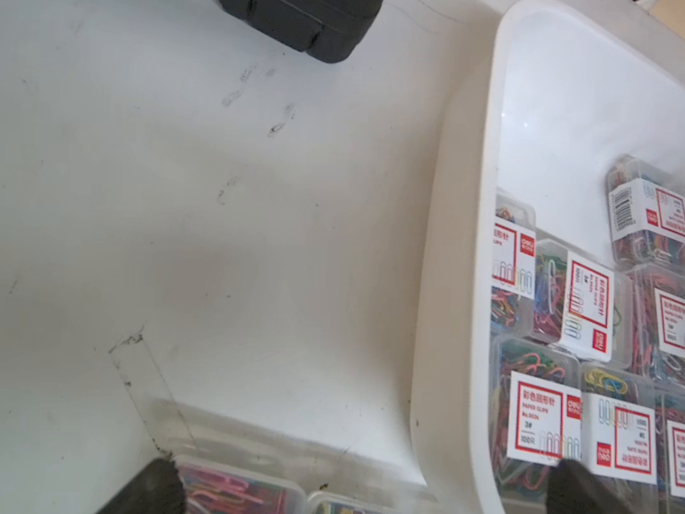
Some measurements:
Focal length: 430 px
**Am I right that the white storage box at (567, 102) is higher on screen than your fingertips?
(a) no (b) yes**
(b)

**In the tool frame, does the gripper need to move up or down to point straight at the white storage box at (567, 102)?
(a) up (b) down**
(a)

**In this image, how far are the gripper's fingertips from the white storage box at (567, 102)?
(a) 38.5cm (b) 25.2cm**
(b)

